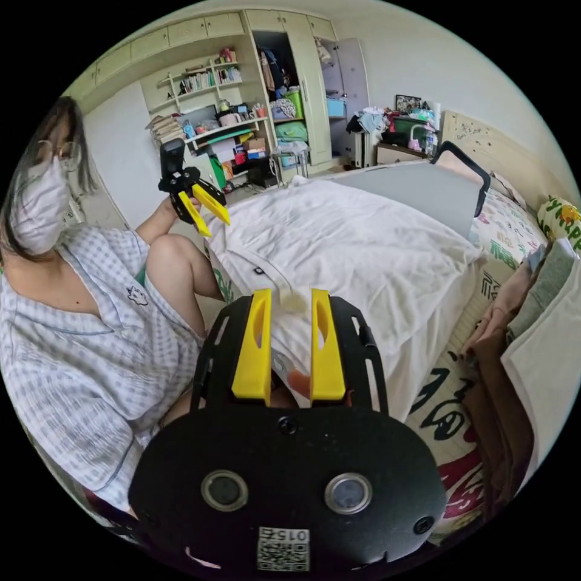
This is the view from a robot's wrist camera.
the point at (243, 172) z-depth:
207.2 cm.
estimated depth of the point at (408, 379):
15.4 cm.
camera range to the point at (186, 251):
42.9 cm.
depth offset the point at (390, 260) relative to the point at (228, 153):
-147.0 cm.
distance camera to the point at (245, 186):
226.5 cm.
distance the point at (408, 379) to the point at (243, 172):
275.5 cm.
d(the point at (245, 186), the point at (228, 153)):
59.6 cm.
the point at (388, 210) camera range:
33.1 cm.
